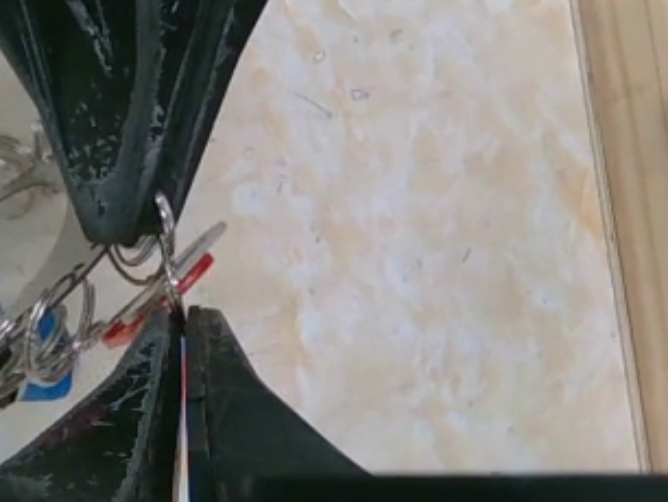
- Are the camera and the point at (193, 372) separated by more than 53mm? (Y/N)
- Y
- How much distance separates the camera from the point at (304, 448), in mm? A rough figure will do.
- Maybe 87mm.
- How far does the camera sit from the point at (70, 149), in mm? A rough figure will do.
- The camera is 144mm from the point at (70, 149).
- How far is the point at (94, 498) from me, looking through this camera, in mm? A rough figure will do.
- Somewhere near 69mm.
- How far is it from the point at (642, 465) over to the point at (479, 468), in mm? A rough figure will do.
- Roughly 116mm in a straight line.
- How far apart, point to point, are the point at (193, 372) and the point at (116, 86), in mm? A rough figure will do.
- The distance is about 48mm.
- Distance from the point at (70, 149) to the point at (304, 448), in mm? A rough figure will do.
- Around 80mm, point to point.
